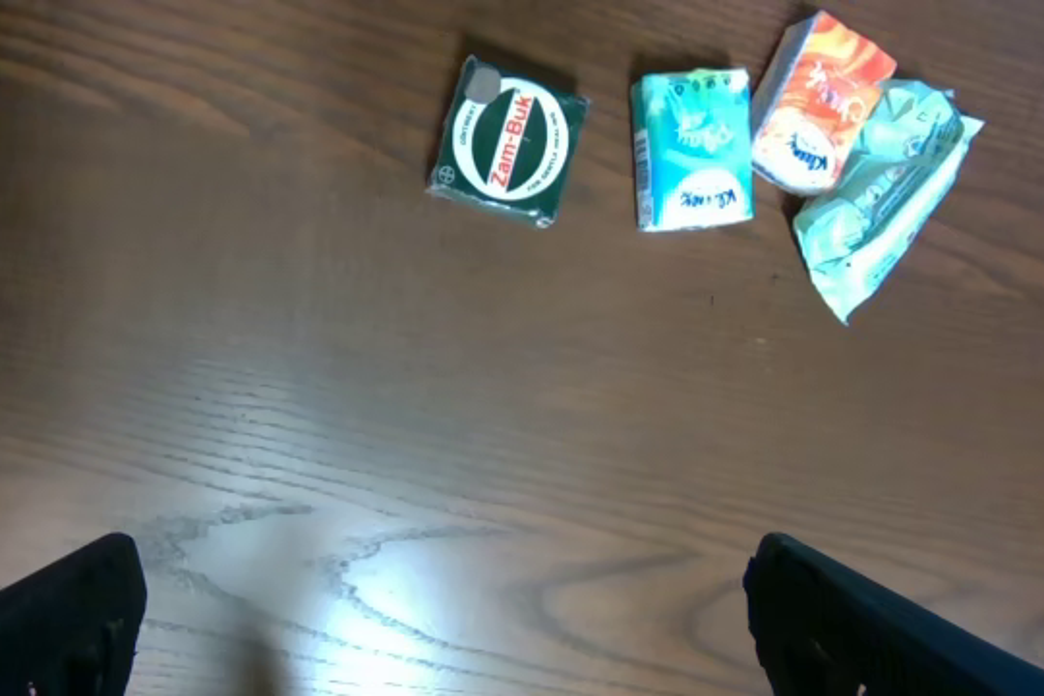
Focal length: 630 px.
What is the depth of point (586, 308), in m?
0.34
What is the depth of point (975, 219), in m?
0.36
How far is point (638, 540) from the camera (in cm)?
35.8
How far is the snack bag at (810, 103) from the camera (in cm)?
32.1
